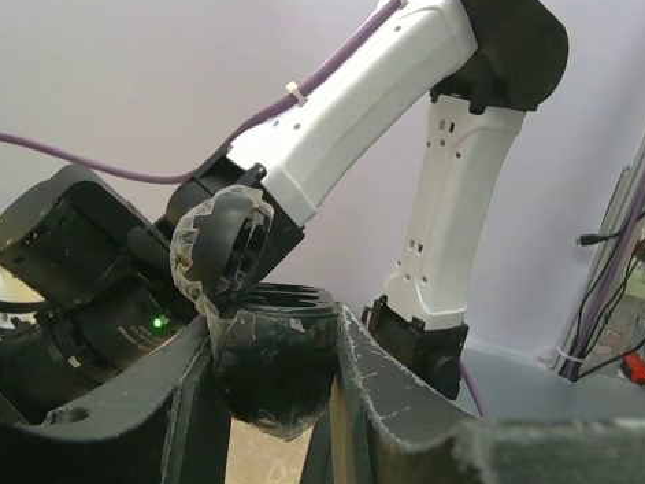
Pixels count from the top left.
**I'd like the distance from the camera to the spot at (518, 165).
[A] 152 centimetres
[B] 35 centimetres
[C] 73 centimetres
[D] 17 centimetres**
[C] 73 centimetres

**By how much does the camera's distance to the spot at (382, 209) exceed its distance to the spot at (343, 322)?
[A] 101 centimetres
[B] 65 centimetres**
[B] 65 centimetres

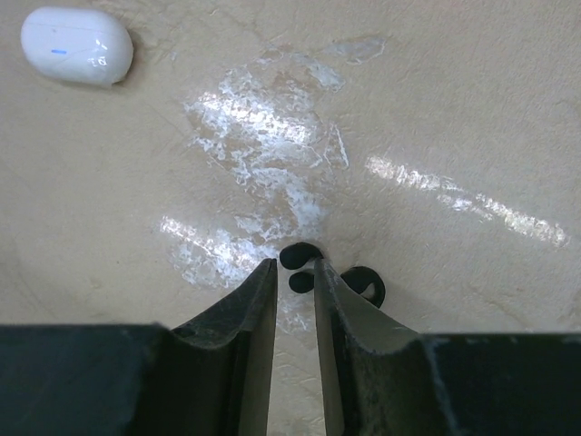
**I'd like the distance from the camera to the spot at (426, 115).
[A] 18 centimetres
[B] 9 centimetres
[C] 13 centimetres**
[A] 18 centimetres

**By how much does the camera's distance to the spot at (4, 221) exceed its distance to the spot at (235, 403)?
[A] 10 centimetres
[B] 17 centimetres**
[B] 17 centimetres

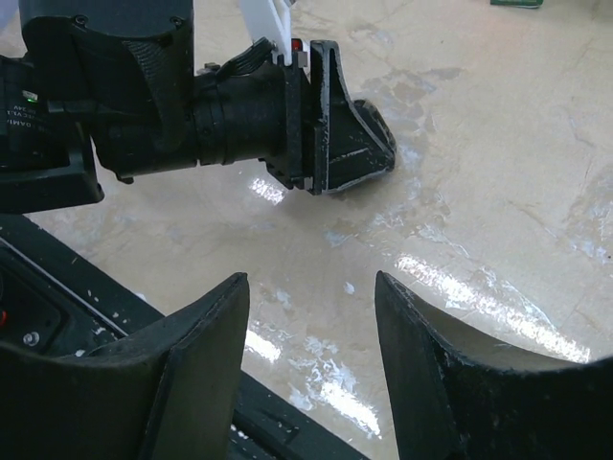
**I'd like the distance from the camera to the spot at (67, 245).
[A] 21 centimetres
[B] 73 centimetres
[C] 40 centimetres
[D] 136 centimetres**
[C] 40 centimetres

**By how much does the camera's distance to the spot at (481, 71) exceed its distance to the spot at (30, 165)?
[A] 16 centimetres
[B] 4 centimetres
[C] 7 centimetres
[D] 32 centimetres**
[A] 16 centimetres

